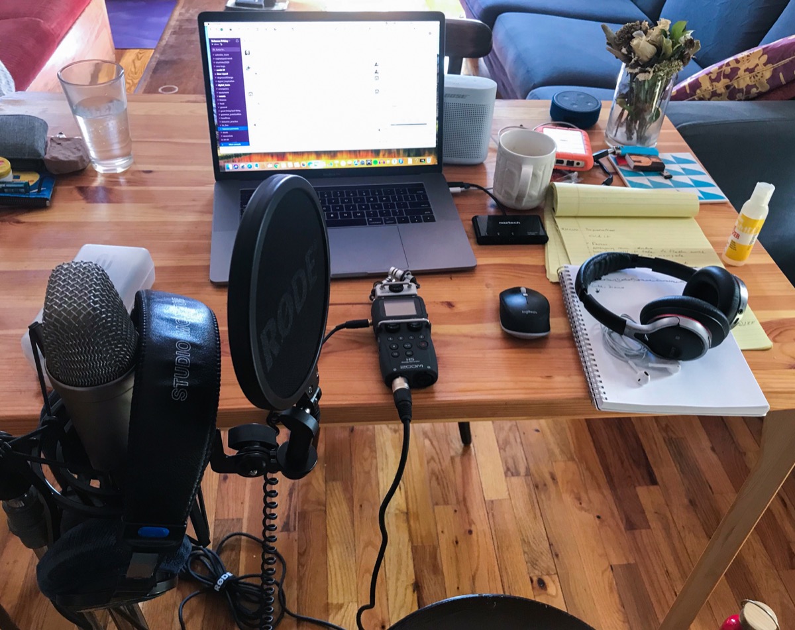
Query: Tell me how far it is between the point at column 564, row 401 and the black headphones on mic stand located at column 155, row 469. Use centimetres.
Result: 40.3 cm
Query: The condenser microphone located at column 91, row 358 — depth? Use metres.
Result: 0.629 m
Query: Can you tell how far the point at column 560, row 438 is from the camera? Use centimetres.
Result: 160.7 cm
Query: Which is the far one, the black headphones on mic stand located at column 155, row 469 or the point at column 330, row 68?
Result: the point at column 330, row 68
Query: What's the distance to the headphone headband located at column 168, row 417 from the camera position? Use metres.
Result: 0.624 m
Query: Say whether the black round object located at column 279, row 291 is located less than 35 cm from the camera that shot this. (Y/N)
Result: N
